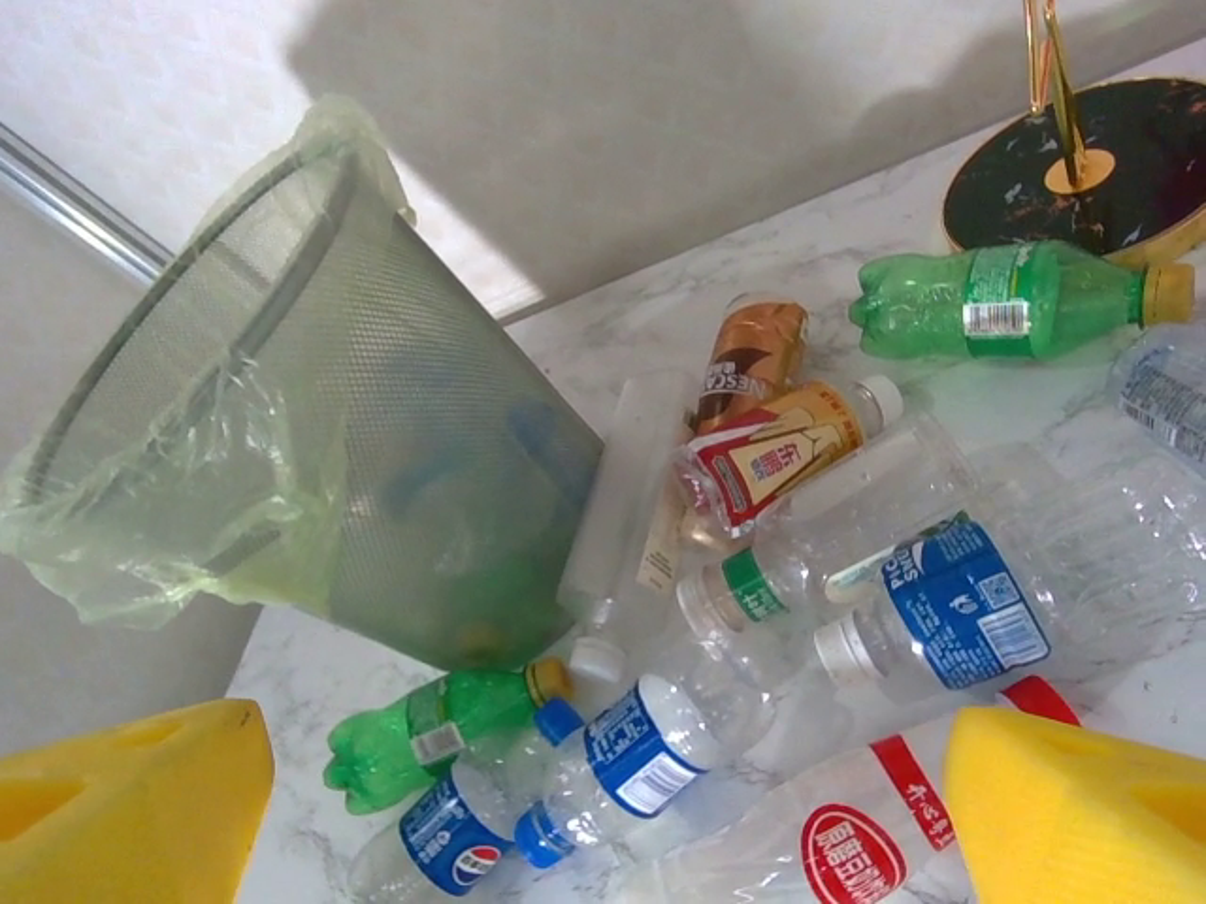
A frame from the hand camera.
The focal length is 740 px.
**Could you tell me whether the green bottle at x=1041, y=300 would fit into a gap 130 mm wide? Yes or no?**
yes

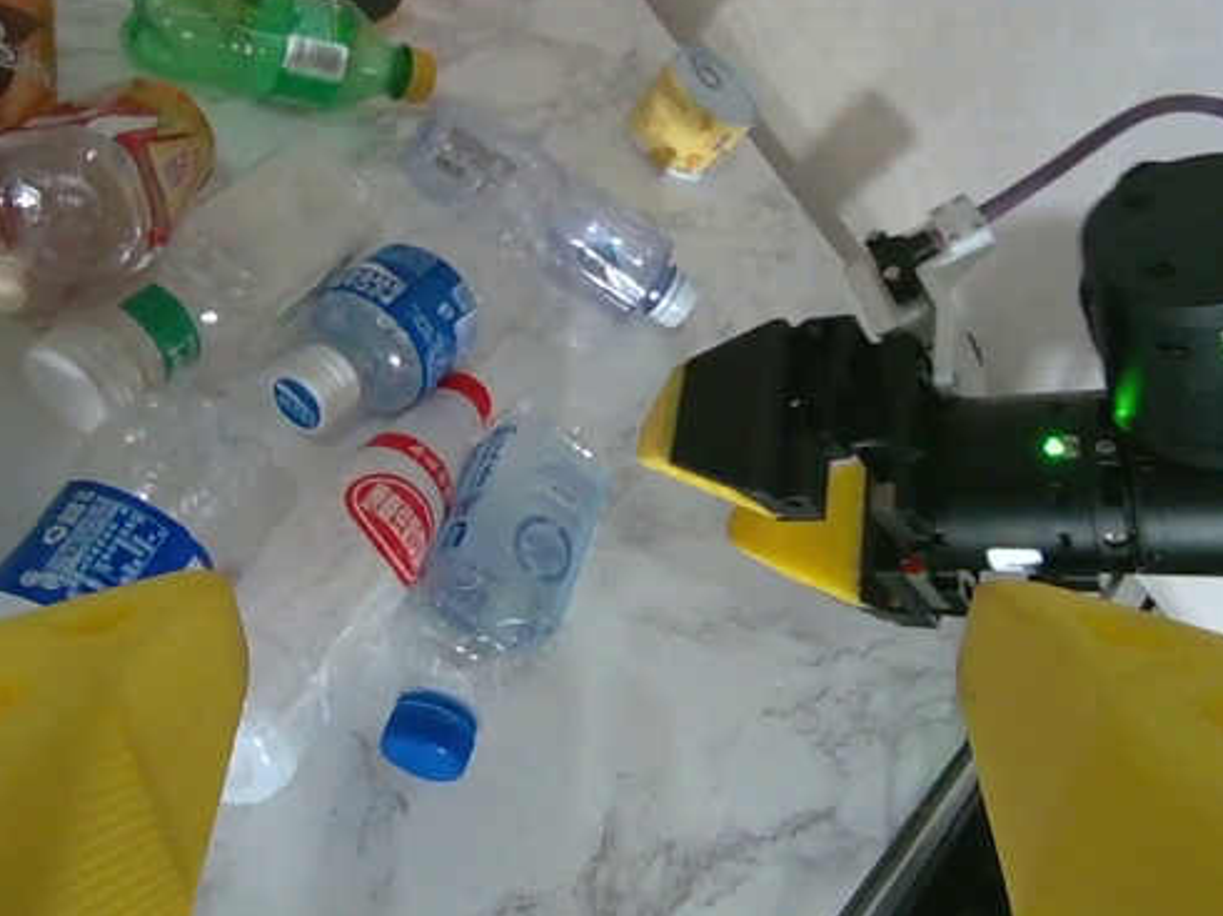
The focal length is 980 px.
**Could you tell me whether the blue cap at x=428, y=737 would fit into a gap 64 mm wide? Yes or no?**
yes

